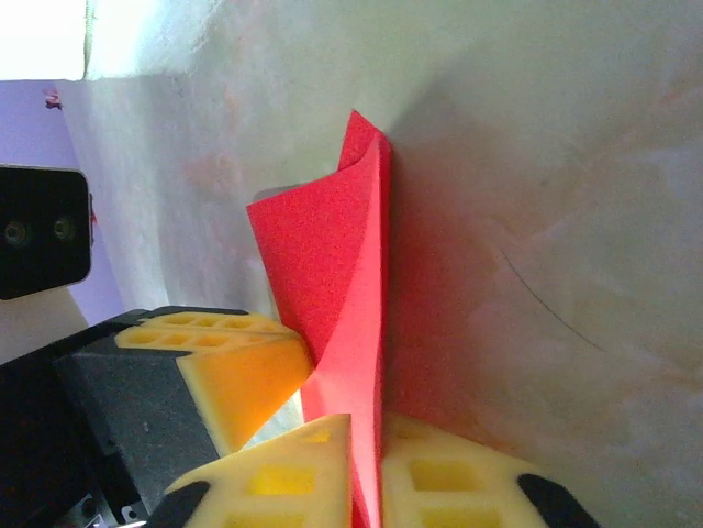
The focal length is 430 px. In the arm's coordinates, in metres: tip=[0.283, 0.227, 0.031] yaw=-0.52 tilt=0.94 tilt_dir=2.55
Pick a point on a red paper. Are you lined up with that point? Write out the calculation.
Red paper: at (321, 231)
Spot straight below the gripper: (425, 396)
Offset right in the picture ≈ -0.038 m
Offset up in the picture ≈ 0.034 m
Picture right, in the arm's axes = (cos(yaw), sin(yaw)) = (cos(-0.52), sin(-0.52)) = (0.868, -0.497)
Picture up, in the arm's axes = (-sin(yaw), cos(yaw)) = (0.497, 0.868)
Move = offset right × picture right + offset up × picture up = -0.038 × (0.868, -0.497) + 0.034 × (0.497, 0.868) = (-0.016, 0.048) m
New position = tip + move = (0.283, 0.227) + (-0.016, 0.048) = (0.267, 0.275) m
Distance to move = √((-0.016)² + 0.048²) = 0.051 m
Lined up (within 0.02 m)? 0.051 ≥ 0.02, so no
